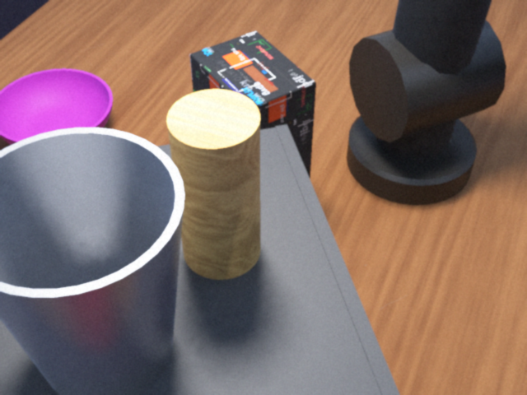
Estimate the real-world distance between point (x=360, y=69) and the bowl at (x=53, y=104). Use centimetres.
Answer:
about 35.4 cm
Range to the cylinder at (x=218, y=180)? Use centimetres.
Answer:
about 30.1 cm
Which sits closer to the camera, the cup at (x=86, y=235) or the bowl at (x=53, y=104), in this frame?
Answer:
the cup
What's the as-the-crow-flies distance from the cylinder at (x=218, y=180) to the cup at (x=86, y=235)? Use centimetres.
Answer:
about 6.5 cm
